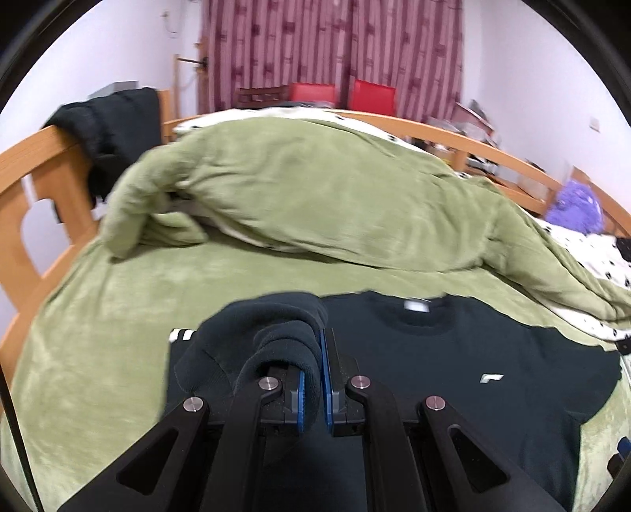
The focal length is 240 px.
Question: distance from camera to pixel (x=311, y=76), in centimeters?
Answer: Looks like 147.8 centimeters.

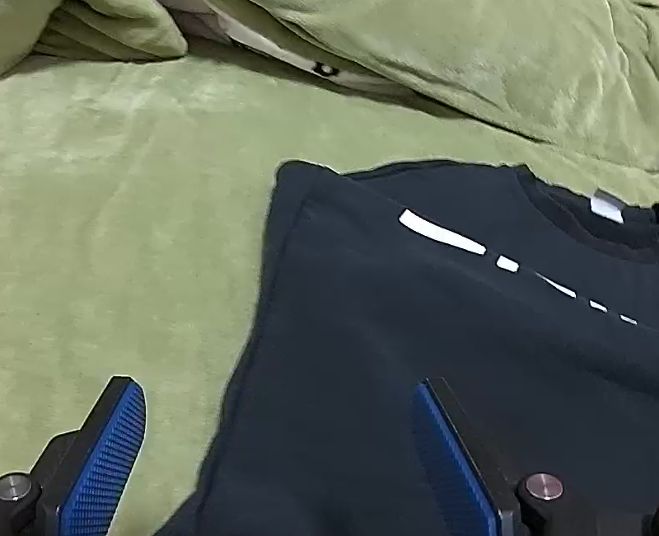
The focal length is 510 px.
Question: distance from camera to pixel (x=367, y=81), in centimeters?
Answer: Looks like 47.3 centimeters.

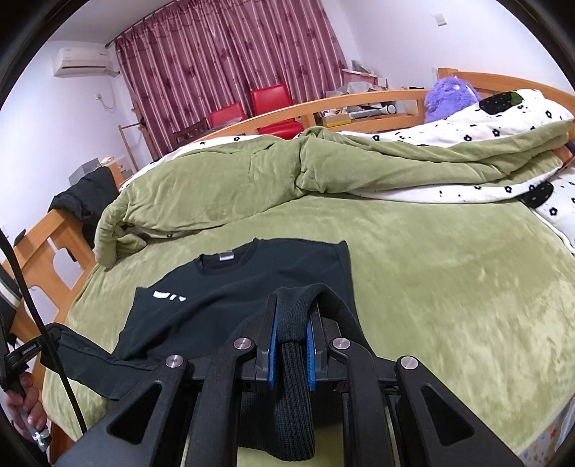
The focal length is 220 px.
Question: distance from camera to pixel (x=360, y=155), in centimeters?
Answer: Looks like 55.2 centimeters.

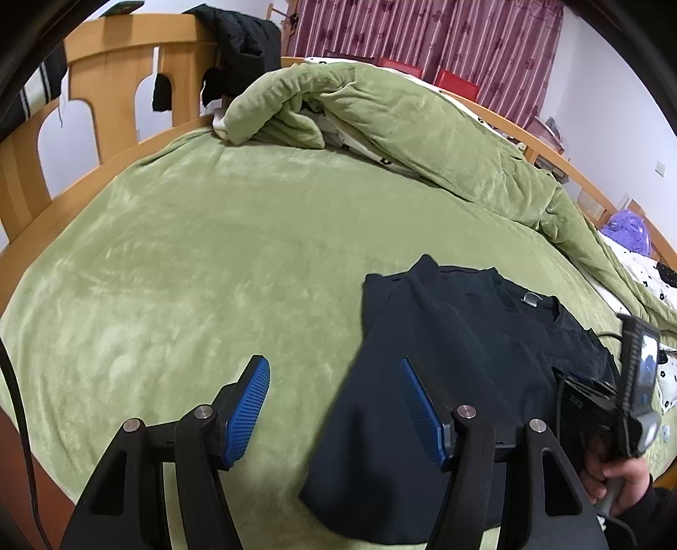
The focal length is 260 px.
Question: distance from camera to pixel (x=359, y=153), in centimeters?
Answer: Looks like 58.2 centimeters.

